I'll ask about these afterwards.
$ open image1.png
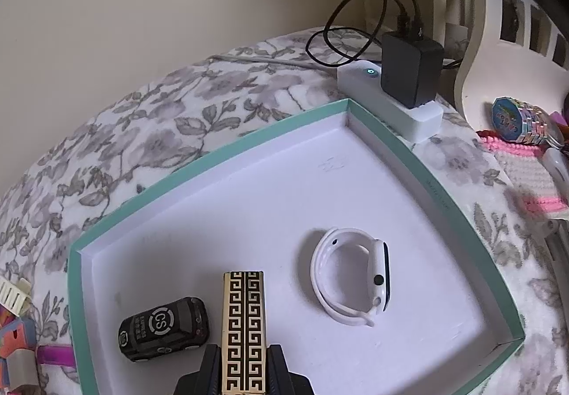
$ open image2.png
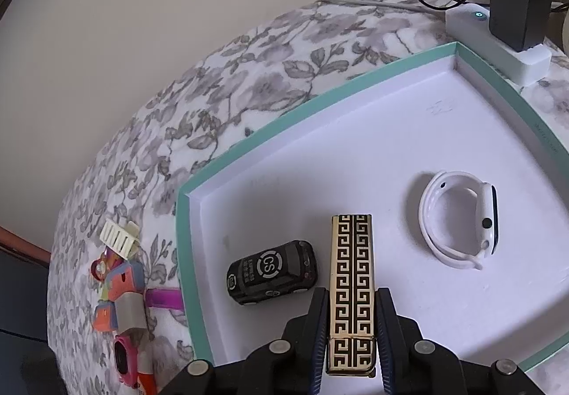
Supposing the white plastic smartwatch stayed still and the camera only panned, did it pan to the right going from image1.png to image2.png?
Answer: No.
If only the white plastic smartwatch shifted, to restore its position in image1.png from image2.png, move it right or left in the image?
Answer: Left.
